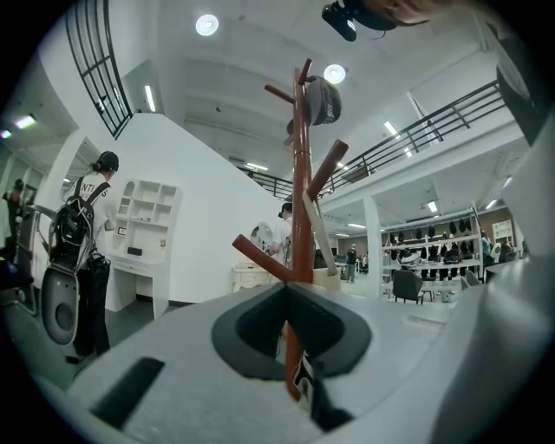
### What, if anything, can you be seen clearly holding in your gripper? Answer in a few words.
Nothing clearly visible

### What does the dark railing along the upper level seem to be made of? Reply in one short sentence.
The railing seems to be made of metal.

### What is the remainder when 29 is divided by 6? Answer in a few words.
The remainder is 5

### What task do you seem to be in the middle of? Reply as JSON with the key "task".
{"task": "hanging a cap on a coat rack or taking one off it"}

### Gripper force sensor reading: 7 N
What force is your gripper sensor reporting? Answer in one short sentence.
My gripper force sensor reads 7 N.

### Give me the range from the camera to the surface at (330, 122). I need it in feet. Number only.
1.0

